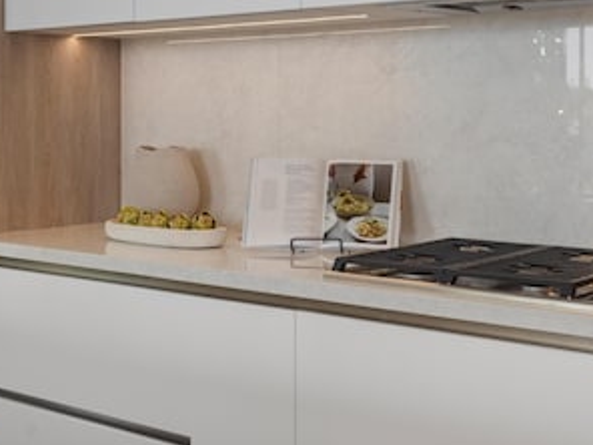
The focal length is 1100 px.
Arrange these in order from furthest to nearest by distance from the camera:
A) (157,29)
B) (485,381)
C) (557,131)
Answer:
(157,29) > (557,131) > (485,381)

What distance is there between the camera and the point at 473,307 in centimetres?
206

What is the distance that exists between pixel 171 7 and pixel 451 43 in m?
0.74

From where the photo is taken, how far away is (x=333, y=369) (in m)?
2.32

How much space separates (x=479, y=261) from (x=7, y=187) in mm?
1620

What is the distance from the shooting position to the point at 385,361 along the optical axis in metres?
2.22

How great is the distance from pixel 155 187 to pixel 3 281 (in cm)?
50

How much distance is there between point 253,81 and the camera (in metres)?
3.27

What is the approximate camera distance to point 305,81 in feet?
10.3

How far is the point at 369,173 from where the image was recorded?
290 cm

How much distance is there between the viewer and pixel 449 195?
2843 mm

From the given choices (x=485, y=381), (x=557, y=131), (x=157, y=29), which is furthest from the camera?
(x=157, y=29)

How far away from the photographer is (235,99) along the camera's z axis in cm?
333

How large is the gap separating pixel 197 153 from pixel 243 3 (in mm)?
811

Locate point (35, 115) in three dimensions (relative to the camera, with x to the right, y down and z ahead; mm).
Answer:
(-803, -330, 3419)

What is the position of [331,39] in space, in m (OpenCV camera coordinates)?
(0.10, -0.51, 3.06)

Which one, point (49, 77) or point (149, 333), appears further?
point (49, 77)

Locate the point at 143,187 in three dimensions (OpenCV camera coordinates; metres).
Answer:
(-0.45, -0.10, 3.28)

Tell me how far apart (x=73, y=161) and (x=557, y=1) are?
1.71 metres

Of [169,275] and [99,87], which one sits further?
[99,87]

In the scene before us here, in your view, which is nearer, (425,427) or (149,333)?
(425,427)

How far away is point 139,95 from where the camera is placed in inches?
142

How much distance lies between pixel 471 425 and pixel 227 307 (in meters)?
0.69
